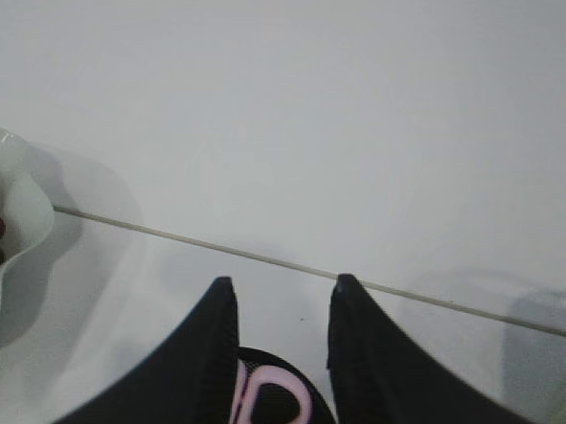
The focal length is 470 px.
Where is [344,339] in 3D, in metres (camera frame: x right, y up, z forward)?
(0.013, -0.027, 0.102)

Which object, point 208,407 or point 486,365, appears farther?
point 486,365

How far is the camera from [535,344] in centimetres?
31.0

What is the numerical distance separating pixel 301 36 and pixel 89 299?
0.361 metres

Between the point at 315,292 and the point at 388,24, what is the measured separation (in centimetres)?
37.4

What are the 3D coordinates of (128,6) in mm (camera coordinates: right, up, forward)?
(-177, 237, 536)

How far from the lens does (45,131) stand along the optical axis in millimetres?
399

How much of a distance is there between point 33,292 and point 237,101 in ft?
0.775

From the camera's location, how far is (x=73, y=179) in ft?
1.207

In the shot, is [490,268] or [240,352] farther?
[490,268]

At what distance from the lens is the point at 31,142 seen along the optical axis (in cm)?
39.0

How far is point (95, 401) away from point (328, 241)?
285 millimetres

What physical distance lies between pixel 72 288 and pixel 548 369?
0.307 metres

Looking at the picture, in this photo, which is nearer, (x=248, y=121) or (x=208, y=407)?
(x=208, y=407)

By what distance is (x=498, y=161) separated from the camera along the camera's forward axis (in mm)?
413

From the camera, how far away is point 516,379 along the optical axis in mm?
295

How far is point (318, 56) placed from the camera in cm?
49.7

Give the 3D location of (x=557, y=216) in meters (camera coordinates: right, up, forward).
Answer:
(0.220, -0.004, 0.378)

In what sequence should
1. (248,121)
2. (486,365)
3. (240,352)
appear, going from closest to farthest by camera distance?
1. (240,352)
2. (486,365)
3. (248,121)

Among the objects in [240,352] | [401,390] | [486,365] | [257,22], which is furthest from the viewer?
[257,22]

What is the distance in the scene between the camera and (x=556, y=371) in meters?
0.300

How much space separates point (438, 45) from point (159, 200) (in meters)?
0.364

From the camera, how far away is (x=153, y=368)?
7.9 centimetres
